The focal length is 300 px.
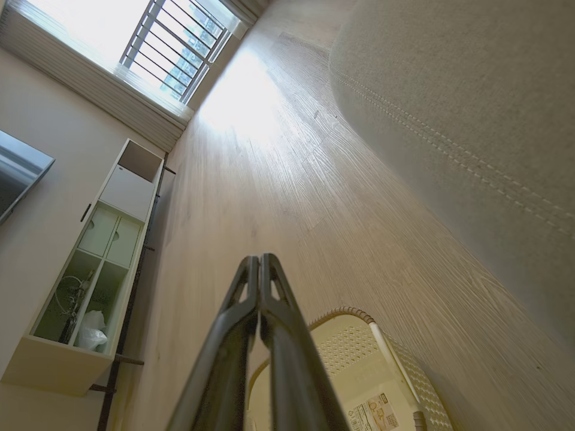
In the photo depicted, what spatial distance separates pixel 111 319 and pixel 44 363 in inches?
13.04

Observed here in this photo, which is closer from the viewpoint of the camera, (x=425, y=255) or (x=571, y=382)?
(x=571, y=382)

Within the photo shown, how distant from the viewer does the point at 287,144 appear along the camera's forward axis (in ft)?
3.879

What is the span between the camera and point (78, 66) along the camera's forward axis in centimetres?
274.2

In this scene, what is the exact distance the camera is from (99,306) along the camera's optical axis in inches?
58.28

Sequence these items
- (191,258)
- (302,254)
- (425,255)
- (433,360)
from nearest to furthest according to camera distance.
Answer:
(433,360), (425,255), (302,254), (191,258)

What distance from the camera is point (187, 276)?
53.02 inches

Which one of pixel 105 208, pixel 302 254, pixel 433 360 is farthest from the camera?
pixel 105 208

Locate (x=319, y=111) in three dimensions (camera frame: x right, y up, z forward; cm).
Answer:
(11.5, 37.9, 110.0)

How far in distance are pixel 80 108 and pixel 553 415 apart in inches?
144.29

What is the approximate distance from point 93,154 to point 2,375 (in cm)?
188.7

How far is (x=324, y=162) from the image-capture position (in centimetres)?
93.1

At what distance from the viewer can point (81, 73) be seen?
2781 millimetres

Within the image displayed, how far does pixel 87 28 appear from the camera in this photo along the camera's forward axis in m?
2.776

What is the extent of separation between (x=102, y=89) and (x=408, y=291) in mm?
3509

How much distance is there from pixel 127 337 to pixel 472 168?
6.235ft

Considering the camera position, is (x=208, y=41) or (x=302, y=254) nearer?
(x=302, y=254)

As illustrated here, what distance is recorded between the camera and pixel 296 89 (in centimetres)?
135.4

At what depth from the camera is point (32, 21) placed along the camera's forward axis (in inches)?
96.24

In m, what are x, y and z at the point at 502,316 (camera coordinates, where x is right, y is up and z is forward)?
(0.297, -0.140, 0.434)

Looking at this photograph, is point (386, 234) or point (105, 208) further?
point (105, 208)

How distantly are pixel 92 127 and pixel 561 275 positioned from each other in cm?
338.9

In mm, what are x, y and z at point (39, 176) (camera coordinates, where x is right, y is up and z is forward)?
(-1673, 261, 1819)
